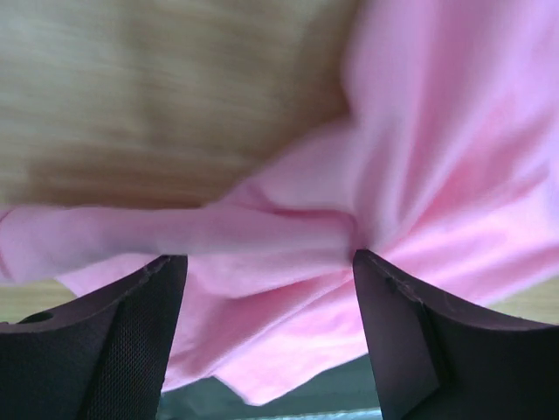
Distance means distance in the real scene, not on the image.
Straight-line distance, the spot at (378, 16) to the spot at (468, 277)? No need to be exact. About 0.15 metres
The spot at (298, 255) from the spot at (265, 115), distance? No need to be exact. About 0.06 metres
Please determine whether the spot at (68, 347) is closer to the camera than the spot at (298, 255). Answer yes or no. Yes
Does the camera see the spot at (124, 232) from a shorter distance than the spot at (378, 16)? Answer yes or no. No
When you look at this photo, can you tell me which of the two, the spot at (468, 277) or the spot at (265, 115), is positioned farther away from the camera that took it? The spot at (468, 277)
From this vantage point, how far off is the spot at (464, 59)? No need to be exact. About 0.11 metres
